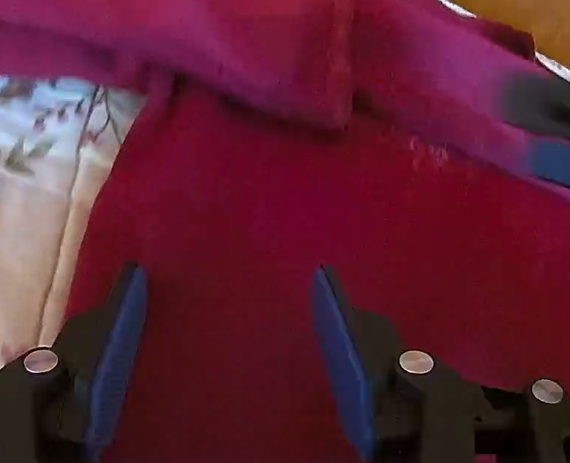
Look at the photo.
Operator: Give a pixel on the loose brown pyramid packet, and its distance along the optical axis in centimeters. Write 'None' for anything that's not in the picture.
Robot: None
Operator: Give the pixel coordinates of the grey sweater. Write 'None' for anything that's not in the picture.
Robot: None
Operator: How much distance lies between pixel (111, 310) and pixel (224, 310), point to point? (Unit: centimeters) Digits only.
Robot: 4.5
